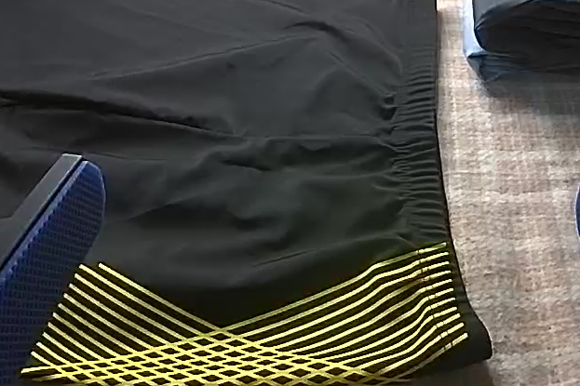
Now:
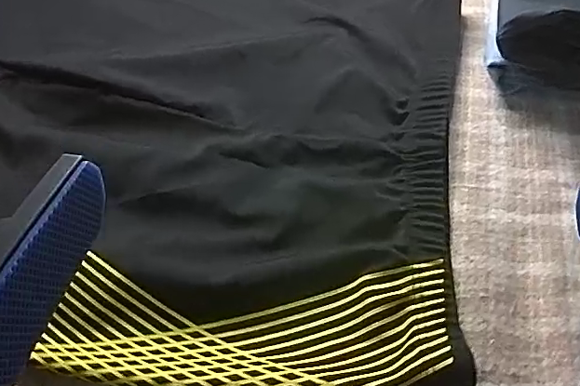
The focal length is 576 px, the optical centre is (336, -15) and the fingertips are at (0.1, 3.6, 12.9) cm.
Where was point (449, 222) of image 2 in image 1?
[446, 207]
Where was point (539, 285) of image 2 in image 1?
[538, 258]
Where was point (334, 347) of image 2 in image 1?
[353, 334]
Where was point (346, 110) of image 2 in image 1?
[336, 109]
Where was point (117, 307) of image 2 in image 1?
[137, 316]
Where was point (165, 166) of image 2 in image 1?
[169, 178]
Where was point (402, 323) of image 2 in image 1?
[415, 305]
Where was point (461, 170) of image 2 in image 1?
[452, 158]
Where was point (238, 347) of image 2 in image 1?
[263, 344]
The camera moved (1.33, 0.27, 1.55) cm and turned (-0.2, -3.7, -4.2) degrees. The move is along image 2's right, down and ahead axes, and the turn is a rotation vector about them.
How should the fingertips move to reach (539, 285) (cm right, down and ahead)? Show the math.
In image 1: (538, 258)
Lens distortion: too large to triangulate
Depth by eye ≈ 27.5 cm
Right of the camera ≈ 11.4 cm
Down from the camera ≈ 16.7 cm
From the fingertips = (right, down, depth) − fingertips = (11.4, 16.7, 27.5) − (0.1, 3.6, 12.9) = (11.3, 13.1, 14.6) cm
If I closed now, would that point be between the fingertips? no
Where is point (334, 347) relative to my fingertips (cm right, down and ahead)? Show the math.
In image 1: (353, 334)
Lens distortion: significant, but it mostly cancels in the depth
With the camera's turn undone = (353, 334) rotated by (0.2, 3.7, 4.2) degrees = (365, 334)
Shift in x = 365 − 334 = 31 px
Pixels from centre = 365 − 336 = 29 px
Depth = (focal length × move right − pixels from centre × move ahead) ÷ shift = (576 × 1.33 − 29 × 1.55) ÷ 31 = (766.08 − 44.95) ÷ 31 = 721.13 ÷ 31 = 23.3 cm
Right of the camera ≈ -0.1 cm
Down from the camera ≈ 17.1 cm
From the fingertips = (right, down, depth) − fingertips = (-0.1, 17.1, 23.3) − (0.1, 3.6, 12.9) = (-0.2, 13.5, 10.4) cm
If I closed now, would that point be between the fingertips? no
